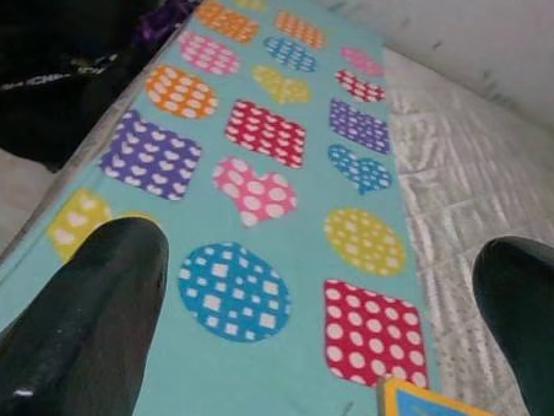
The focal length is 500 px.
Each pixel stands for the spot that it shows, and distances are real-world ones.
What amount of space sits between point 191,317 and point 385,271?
0.300m

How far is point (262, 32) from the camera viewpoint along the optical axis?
109.7 centimetres

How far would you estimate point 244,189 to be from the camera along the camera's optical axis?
27.12 inches

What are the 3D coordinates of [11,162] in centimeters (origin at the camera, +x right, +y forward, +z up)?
(-58.7, 112.8, 9.9)

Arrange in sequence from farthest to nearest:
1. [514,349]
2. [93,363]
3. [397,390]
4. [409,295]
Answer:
[409,295] → [397,390] → [514,349] → [93,363]

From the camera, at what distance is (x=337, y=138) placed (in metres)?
0.910

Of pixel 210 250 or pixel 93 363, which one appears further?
pixel 210 250

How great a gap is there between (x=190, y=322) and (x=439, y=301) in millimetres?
369

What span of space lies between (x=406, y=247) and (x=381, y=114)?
0.410 metres

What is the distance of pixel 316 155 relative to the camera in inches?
32.94

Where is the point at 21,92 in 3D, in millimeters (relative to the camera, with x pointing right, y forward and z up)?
(-551, 1104, 248)

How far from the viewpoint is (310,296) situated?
59.0cm

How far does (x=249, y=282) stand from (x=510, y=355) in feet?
1.589

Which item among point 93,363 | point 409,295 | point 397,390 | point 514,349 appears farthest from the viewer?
point 409,295

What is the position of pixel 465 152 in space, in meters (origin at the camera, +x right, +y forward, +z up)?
(0.427, 1.130, 0.124)

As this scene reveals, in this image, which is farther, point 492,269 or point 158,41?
point 158,41

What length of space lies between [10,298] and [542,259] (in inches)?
17.45

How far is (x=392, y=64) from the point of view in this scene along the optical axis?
1361mm

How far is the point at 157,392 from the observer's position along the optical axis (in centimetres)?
42.5

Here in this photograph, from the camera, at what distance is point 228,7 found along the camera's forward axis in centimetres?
110.6

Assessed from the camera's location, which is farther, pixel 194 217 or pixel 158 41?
pixel 158 41

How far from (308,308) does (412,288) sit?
0.184m

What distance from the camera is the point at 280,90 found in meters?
0.943
